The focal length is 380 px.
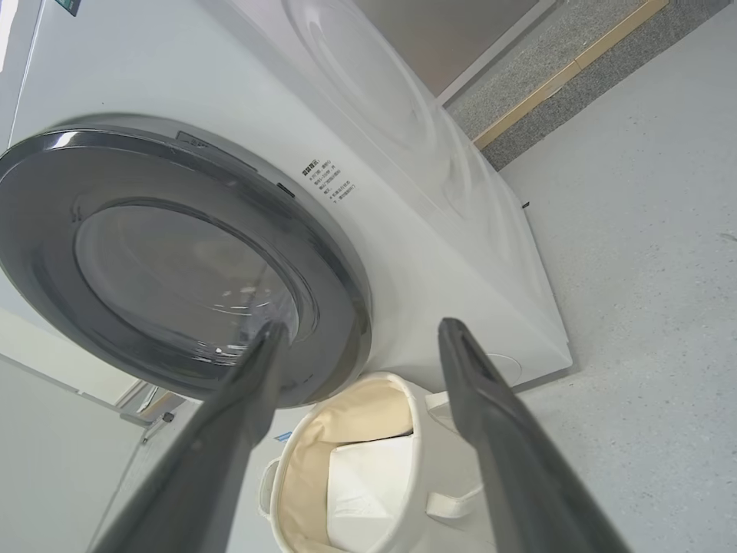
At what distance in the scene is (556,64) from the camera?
0.896 metres

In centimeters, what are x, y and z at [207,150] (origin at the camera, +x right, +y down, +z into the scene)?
(-14.2, -11.1, 33.0)

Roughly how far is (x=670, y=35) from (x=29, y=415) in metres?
2.556

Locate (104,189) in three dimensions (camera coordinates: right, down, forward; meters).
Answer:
(-0.274, -0.090, 0.382)

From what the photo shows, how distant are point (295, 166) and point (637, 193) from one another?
63.5cm

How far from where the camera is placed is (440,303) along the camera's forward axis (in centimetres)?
47.5

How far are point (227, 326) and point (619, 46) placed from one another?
3.342 ft

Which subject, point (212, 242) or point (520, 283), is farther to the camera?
point (520, 283)

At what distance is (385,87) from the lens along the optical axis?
1.688 ft

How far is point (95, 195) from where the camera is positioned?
0.393 metres

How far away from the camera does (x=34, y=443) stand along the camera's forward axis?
153.1 cm

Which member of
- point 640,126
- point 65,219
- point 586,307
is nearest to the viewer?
point 65,219

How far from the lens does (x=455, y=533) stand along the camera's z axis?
16.85 inches

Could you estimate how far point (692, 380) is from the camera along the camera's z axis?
1.490 ft

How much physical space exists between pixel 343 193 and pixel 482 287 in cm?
20.1

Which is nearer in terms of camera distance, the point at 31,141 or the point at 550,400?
the point at 31,141

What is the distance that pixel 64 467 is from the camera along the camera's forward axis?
1.543 meters

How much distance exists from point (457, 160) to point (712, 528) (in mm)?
550

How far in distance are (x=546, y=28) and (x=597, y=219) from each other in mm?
656

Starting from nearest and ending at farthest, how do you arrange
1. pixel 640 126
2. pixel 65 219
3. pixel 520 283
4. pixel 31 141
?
pixel 31 141 < pixel 65 219 < pixel 520 283 < pixel 640 126

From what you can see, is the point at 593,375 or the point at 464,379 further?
the point at 593,375

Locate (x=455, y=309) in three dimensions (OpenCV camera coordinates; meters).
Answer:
(0.109, 0.042, 0.478)

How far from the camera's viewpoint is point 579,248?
0.694m
